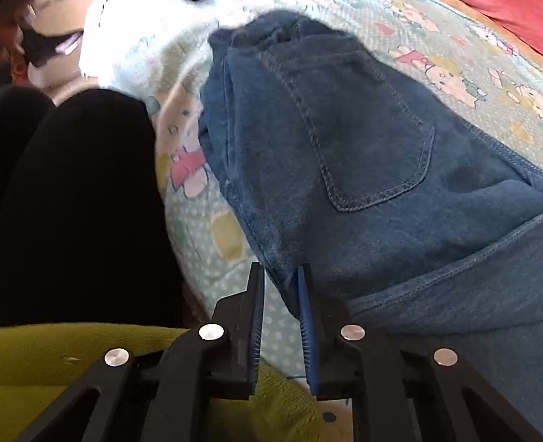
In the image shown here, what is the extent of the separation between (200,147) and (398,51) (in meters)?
0.258

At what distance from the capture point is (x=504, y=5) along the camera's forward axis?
1.379 feet

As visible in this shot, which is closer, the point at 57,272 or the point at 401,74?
the point at 57,272

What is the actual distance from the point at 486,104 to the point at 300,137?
0.805 feet

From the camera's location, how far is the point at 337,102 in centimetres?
17.2

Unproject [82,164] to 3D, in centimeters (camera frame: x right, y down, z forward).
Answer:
(-12.4, -3.4, 17.1)

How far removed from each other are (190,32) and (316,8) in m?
0.186

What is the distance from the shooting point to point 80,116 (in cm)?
18.5

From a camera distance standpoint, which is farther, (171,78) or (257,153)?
(171,78)

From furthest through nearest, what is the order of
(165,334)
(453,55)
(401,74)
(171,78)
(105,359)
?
1. (453,55)
2. (171,78)
3. (401,74)
4. (165,334)
5. (105,359)

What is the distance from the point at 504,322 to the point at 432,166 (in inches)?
3.88

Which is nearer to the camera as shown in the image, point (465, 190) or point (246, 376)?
point (246, 376)

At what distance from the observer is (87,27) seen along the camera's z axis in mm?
543

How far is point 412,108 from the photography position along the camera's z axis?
186 millimetres

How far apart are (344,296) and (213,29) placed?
310 millimetres

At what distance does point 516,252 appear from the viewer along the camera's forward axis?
122 mm

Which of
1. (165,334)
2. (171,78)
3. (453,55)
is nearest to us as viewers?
(165,334)

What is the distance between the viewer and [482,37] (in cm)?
36.5

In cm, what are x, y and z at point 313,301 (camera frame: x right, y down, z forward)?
(1.3, 2.5, 9.3)

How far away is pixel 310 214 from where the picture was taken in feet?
0.459

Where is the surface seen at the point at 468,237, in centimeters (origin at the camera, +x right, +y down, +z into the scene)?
(9.6, 1.0, 12.8)

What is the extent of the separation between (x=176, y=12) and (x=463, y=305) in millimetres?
431

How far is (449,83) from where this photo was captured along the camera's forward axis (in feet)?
0.859
